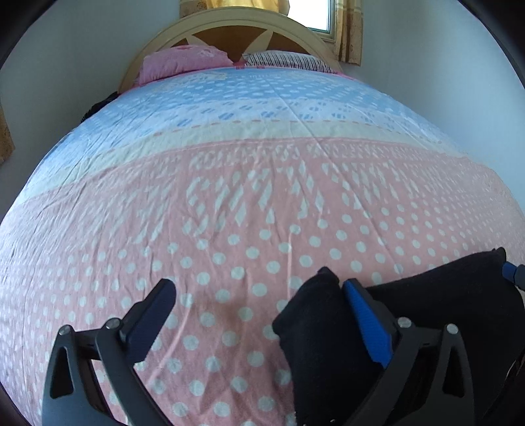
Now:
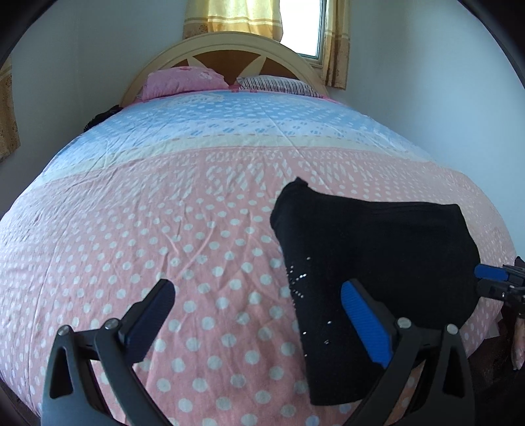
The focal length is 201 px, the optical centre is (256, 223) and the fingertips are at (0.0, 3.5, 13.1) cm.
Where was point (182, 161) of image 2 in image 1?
[158, 170]
